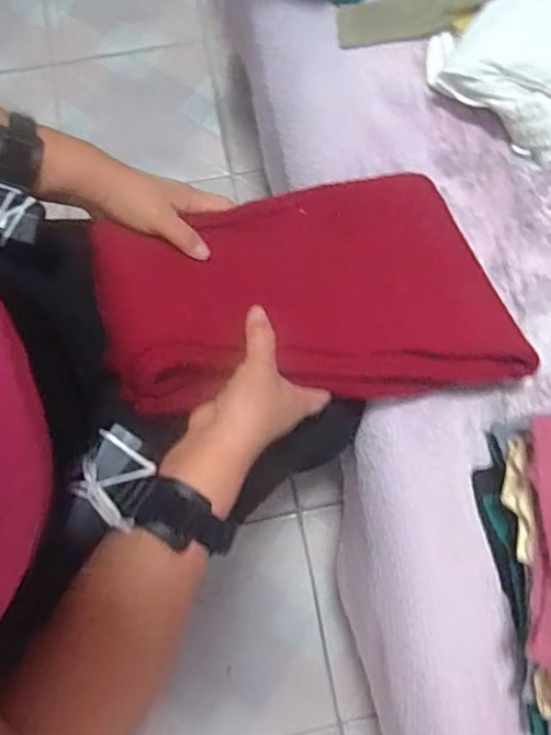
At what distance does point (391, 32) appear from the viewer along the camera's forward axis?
629 millimetres

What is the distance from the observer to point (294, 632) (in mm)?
965

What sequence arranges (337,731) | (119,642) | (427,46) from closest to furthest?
(119,642), (427,46), (337,731)

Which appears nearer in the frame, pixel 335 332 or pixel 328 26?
pixel 335 332

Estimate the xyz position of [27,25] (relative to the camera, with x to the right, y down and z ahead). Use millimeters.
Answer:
(-479, -667, 1166)

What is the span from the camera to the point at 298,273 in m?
0.525

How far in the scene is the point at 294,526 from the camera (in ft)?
3.257

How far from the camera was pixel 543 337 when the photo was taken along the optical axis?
1.921 ft

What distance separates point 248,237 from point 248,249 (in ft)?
0.041

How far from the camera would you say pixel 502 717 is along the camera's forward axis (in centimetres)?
53.7

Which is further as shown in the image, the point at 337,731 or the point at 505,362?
the point at 337,731

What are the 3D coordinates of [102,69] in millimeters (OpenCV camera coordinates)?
(-318, -553, 1113)

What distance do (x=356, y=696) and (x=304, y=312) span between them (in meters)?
0.675

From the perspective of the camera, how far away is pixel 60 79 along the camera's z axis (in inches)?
43.52

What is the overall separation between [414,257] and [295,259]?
0.339 feet

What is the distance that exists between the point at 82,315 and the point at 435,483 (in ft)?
1.123

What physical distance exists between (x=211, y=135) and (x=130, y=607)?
0.913 metres

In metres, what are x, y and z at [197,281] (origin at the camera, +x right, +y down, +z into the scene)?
(-0.063, -0.072, 0.502)

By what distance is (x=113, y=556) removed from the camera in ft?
1.286

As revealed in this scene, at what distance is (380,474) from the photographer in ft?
1.972

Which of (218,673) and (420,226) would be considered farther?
(218,673)

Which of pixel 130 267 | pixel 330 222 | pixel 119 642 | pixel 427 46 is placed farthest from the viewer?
pixel 427 46

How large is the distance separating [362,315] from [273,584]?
594 millimetres
